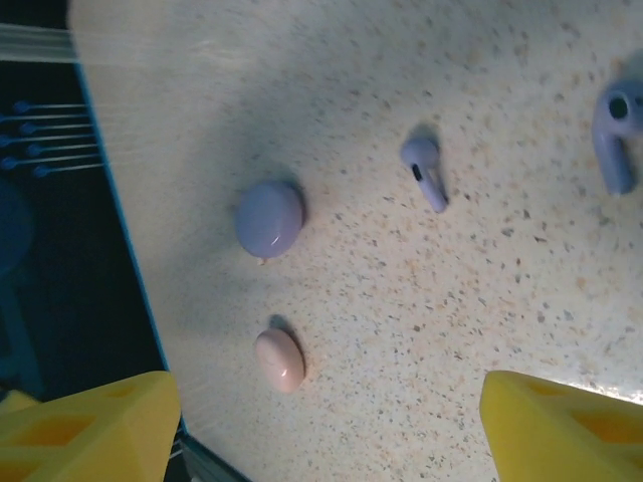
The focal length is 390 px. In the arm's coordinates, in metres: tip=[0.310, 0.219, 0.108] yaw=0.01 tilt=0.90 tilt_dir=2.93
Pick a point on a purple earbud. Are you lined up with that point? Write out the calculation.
Purple earbud: at (619, 105)
Going straight down, the gripper lands at: (521, 288)
Offset right in the picture: about 0.025 m
Offset up in the picture: about 0.065 m
Picture right, in the arm's axes = (cos(yaw), sin(yaw)) = (cos(0.01), sin(0.01)) = (1.000, 0.010)
Picture up, in the arm's axes = (-sin(yaw), cos(yaw)) = (-0.010, 1.000)
Move = offset right * picture right + offset up * picture up = 0.025 * (1.000, 0.010) + 0.065 * (-0.010, 1.000) = (0.024, 0.065) m
Target = tip + move = (0.310, 0.219) + (0.024, 0.065) = (0.334, 0.284) m
Length of the move = sqrt(0.024^2 + 0.065^2) = 0.069 m
Lined up (within 0.02 m)? 0.069 >= 0.02, so no
